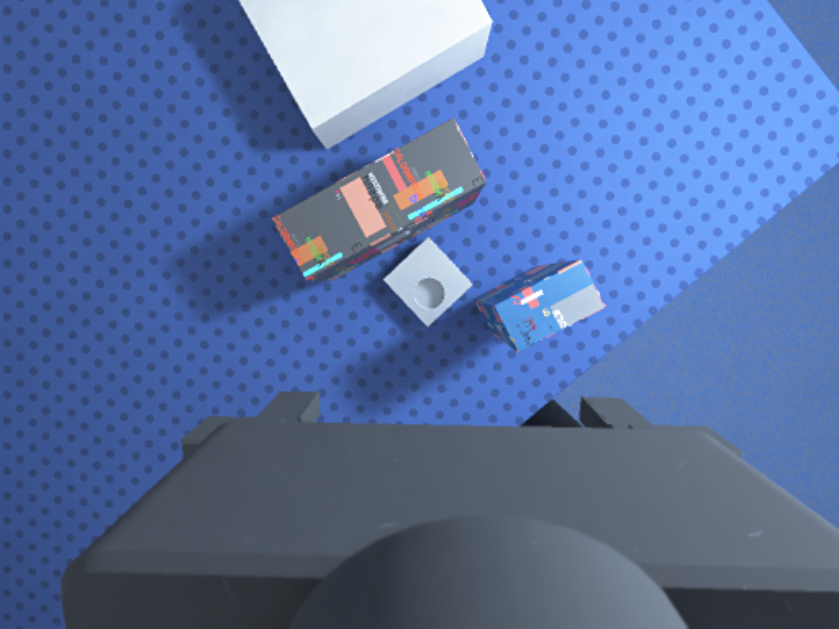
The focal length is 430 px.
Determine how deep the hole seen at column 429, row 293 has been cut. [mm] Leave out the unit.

19

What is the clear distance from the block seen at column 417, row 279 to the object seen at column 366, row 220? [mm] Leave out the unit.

10

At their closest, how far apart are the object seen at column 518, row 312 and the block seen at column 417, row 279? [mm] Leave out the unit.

14

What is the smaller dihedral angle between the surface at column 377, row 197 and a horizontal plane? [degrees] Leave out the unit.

0

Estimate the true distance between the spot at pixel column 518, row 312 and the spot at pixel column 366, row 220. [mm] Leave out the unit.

153

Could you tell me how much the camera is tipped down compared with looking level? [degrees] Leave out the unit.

86

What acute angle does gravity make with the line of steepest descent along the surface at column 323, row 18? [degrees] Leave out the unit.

90

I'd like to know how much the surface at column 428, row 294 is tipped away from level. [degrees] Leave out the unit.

0

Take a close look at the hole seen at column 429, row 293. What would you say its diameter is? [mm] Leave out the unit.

33

